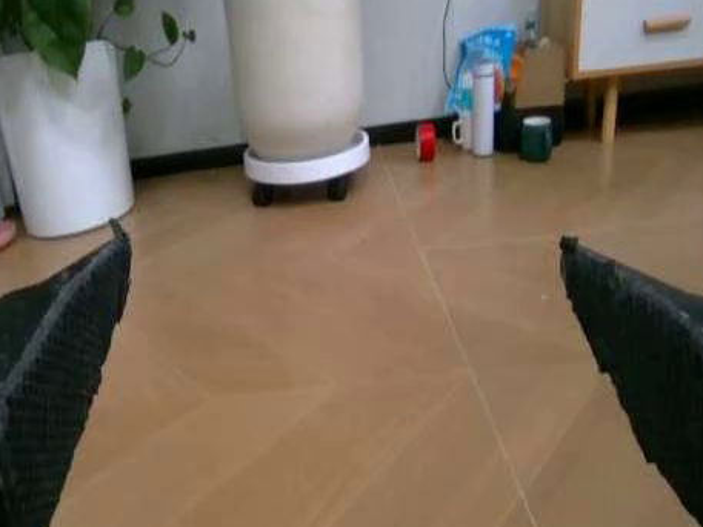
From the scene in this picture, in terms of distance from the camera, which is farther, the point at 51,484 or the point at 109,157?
the point at 109,157

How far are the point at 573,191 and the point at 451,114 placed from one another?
2.112 feet

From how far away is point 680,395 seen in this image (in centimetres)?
10.4

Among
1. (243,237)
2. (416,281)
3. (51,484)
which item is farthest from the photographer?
(243,237)

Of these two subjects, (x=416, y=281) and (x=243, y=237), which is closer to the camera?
(x=416, y=281)

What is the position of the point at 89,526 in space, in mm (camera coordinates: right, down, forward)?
(-324, 245, 583)

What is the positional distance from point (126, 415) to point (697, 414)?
0.787 metres

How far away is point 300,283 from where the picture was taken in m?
1.065

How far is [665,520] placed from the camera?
573 mm

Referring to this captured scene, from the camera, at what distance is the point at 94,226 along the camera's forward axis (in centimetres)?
143.9

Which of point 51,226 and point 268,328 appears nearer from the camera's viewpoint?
point 268,328

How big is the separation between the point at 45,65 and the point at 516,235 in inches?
50.00

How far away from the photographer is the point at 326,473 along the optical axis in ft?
2.094

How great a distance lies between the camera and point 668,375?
0.350 ft

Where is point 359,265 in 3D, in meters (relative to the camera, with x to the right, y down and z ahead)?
(0.014, 0.002, 1.108)

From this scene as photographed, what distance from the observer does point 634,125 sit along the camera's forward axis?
5.959 ft

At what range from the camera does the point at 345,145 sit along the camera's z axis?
56.71 inches

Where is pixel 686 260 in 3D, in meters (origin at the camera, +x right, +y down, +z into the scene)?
(0.634, -0.006, 1.021)

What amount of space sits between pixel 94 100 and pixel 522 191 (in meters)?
1.236

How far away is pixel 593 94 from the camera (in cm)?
183.3

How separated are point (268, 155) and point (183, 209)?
0.332m

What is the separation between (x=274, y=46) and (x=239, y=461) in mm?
892

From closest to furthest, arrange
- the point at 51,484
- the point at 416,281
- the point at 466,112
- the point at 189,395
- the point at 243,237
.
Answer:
the point at 51,484
the point at 189,395
the point at 416,281
the point at 243,237
the point at 466,112
